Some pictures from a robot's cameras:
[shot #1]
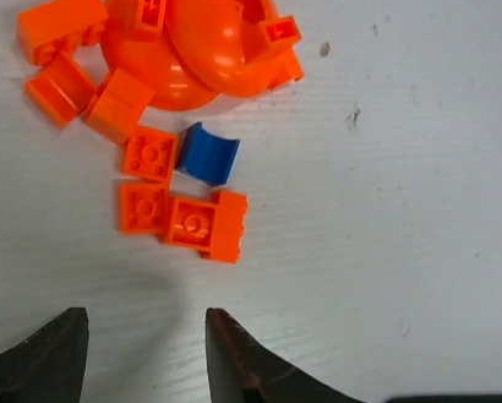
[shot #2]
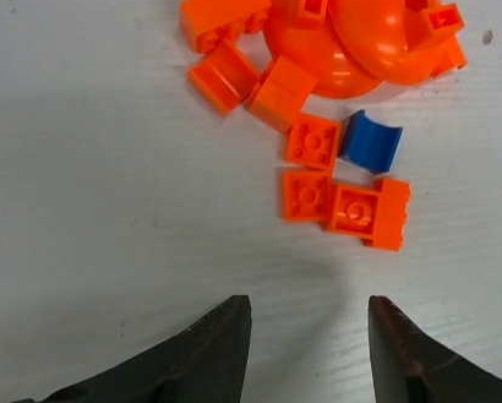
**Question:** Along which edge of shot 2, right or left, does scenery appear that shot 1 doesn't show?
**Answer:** left

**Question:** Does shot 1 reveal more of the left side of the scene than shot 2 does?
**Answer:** no

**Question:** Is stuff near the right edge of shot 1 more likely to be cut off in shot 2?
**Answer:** yes

